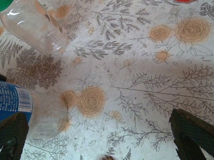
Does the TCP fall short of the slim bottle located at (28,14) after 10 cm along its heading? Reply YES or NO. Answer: YES
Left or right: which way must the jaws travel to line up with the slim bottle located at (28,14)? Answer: Left
